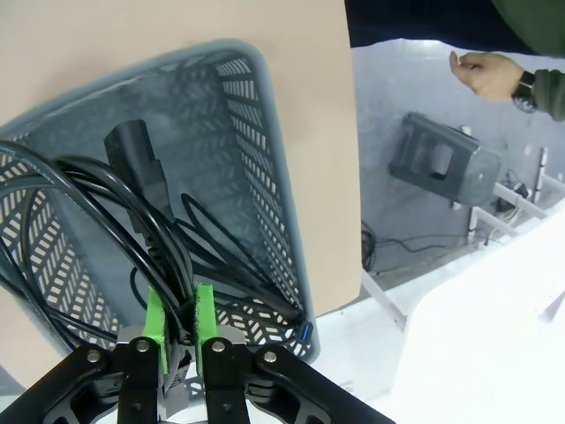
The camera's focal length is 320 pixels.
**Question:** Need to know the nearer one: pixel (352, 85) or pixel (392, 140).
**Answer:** Pixel (352, 85).

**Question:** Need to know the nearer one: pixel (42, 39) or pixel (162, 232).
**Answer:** Pixel (162, 232).

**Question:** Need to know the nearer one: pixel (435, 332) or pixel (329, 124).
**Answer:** Pixel (329, 124).

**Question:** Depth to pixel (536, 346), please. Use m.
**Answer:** Approx. 1.181 m.

